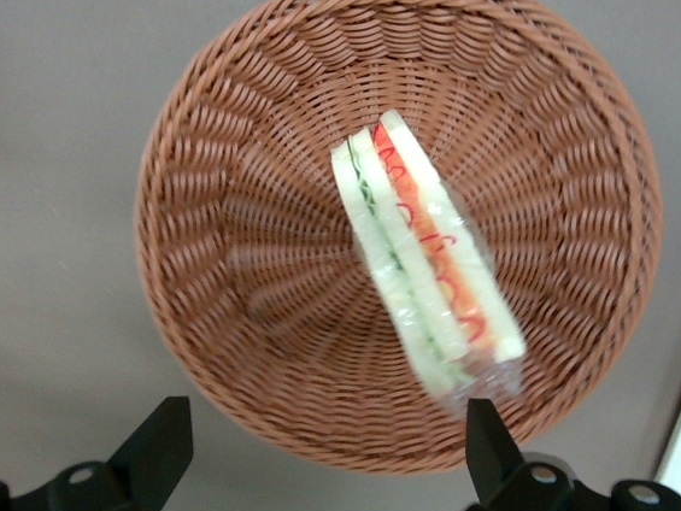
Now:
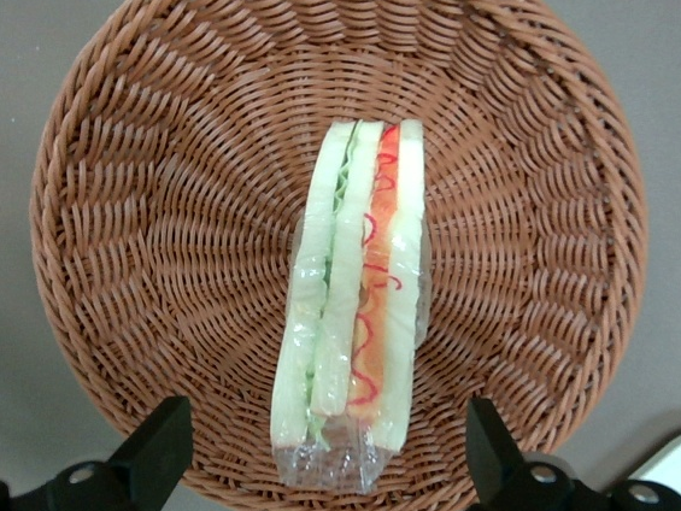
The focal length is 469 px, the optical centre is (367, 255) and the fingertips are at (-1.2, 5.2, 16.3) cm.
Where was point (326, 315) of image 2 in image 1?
[415, 292]
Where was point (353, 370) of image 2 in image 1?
[457, 318]
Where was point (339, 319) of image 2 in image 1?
[426, 289]
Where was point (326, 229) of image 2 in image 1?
[376, 232]
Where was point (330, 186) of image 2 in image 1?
[359, 199]
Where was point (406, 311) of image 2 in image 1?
[469, 255]
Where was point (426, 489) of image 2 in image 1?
[567, 377]
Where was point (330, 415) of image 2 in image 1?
[461, 357]
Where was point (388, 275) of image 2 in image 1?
[441, 237]
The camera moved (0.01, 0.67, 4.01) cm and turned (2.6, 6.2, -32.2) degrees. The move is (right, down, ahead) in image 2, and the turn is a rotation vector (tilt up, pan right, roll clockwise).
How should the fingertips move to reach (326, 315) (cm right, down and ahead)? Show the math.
In image 1: (415, 292)
Lens distortion: small
Without the rotation = (415, 292) rotated by (-2.6, -6.2, 32.2) degrees = (334, 318)
Shift in x = 334 - 326 = 8 px, too small to triangulate
Depth ≈ 17.2 cm
Right of the camera = (x - centre x) × depth / focal length = (326 - 367) × 17.2 / 469 = -1.5 cm
Down from the camera = (y - centre y) × depth / focal length = (315 - 255) × 17.2 / 469 = 2.2 cm
Offset = (right, down, depth) - fingertips = (-1.5, 2.2, 17.2) - (-1.2, 5.2, 16.3) = (-0.3, -3.0, 0.9) cm
Between the fingers? no
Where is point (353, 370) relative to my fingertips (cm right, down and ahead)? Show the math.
In image 1: (457, 318)
Lens distortion: small
Without the rotation = (457, 318) rotated by (-2.6, -6.2, 32.2) degrees = (356, 362)
Shift in y = 362 - 370 = -8 px, too small to triangulate
Depth ≈ 16.4 cm
Right of the camera = (x - centre x) × depth / focal length = (353 - 367) × 16.4 / 469 = -0.5 cm
Down from the camera = (y - centre y) × depth / focal length = (370 - 255) × 16.4 / 469 = 4.0 cm
Offset = (right, down, depth) - fingertips = (-0.5, 4.0, 16.4) - (-1.2, 5.2, 16.3) = (0.7, -1.2, 0.1) cm
Between the fingers? maybe
